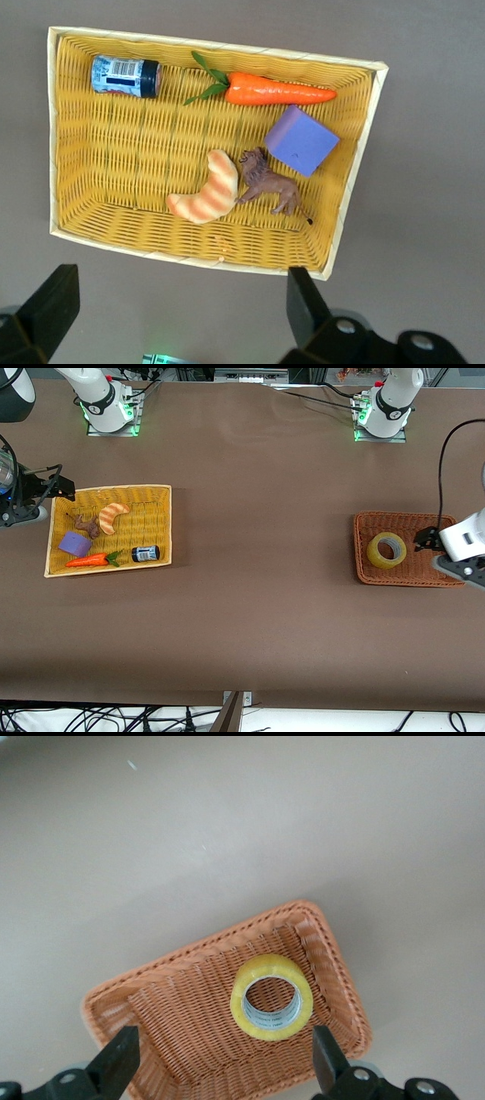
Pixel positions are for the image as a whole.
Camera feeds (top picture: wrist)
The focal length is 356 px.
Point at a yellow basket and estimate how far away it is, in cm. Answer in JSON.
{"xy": [57, 144], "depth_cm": 44.6}
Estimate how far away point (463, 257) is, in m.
0.525
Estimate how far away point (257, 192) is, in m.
0.482
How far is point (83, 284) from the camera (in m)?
0.581
